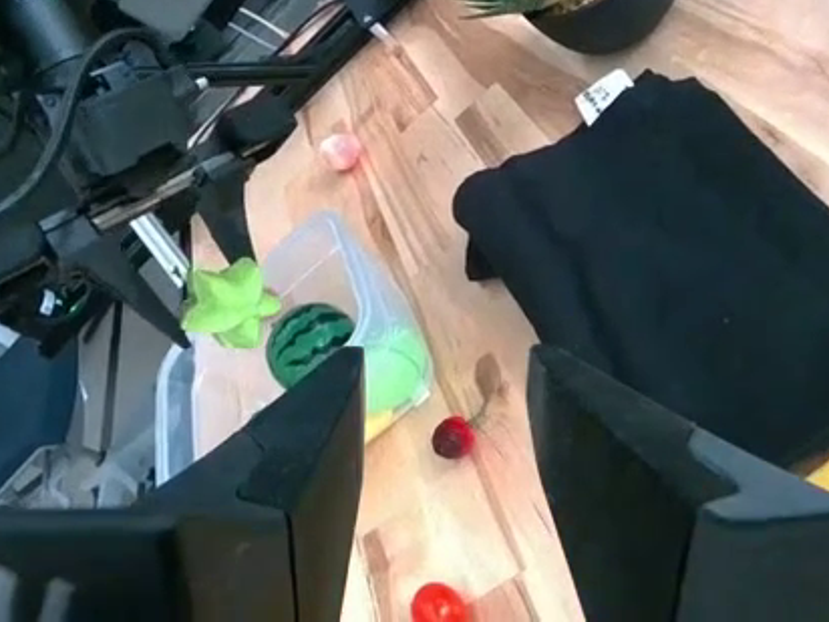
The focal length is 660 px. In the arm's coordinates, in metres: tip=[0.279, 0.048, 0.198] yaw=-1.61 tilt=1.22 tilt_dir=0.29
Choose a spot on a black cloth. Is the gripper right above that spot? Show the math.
Black cloth: pixel (683, 268)
Going straight down, the gripper lands at: (797, 608)
Gap right in the image ~ 0.005 m, ignoring height (the point only appears left of the landing spot because of the viewpoint)
Gap up in the image ~ 0.145 m
Image right, in the arm's axes = (cos(yaw), sin(yaw)) = (cos(-1.61), sin(-1.61)) = (-0.039, -0.999)
Image up, in the arm's axes = (-sin(yaw), cos(yaw)) = (0.999, -0.039)
Move = gap right * image right + gap up * image up = 0.005 * (-0.039, -0.999) + 0.145 * (0.999, -0.039) = (0.145, -0.011) m
Goal = tip + move = (0.279, 0.048) + (0.145, -0.011) = (0.424, 0.037) m
Distance to move = sqrt(0.145**2 + (-0.011)**2) = 0.145 m
Lined up (within 0.02 m)? 0.145 >= 0.02, so no
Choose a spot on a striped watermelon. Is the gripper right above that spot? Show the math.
Striped watermelon: pixel (310, 333)
Going straight down, the gripper lands at: (797, 608)
Gap right in the image ~ -0.201 m
Gap up in the image ~ 0.177 m
Image right, in the arm's axes = (cos(yaw), sin(yaw)) = (cos(-1.61), sin(-1.61)) = (-0.039, -0.999)
Image up, in the arm's axes = (-sin(yaw), cos(yaw)) = (0.999, -0.039)
Move = gap right * image right + gap up * image up = -0.201 * (-0.039, -0.999) + 0.177 * (0.999, -0.039) = (0.185, 0.194) m
Goal = tip + move = (0.279, 0.048) + (0.185, 0.194) = (0.464, 0.242) m
Distance to move = sqrt(0.185**2 + 0.194**2) = 0.268 m
Lined up (within 0.02 m)? 0.268 >= 0.02, so no
